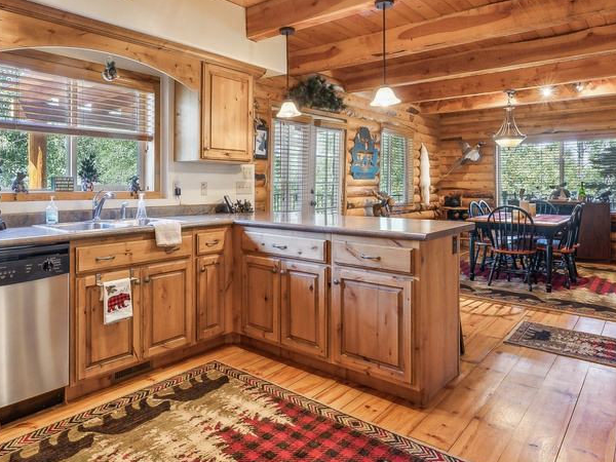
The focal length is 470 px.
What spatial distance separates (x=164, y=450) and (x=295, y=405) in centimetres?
76

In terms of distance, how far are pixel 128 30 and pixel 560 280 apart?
5416 millimetres

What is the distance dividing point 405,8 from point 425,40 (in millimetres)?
372

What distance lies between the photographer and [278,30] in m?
3.69

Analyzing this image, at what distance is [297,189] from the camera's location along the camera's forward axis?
5189 millimetres

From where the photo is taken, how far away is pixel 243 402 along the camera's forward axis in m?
2.63

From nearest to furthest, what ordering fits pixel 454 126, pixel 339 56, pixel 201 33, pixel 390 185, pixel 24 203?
pixel 24 203 → pixel 201 33 → pixel 339 56 → pixel 390 185 → pixel 454 126

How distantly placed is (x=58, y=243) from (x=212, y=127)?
5.27ft

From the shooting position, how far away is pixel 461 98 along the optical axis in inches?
284

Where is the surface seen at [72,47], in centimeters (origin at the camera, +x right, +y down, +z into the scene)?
(-147, -114, 271)

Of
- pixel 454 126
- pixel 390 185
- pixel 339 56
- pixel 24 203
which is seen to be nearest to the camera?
pixel 24 203

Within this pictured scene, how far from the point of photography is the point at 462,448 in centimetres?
235

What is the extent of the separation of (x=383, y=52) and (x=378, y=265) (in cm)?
212

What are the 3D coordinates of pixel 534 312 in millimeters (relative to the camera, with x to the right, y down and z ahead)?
(1993, 713, 4633)

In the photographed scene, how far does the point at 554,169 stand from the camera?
803cm

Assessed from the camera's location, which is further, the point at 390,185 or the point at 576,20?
the point at 390,185

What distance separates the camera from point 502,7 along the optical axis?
3.81 m

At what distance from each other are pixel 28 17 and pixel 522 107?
24.7ft

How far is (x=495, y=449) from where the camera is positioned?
235 cm

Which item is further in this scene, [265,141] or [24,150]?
[265,141]

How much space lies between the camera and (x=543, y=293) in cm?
535

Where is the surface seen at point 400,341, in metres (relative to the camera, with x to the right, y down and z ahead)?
(0.48, 0.59, 2.70)
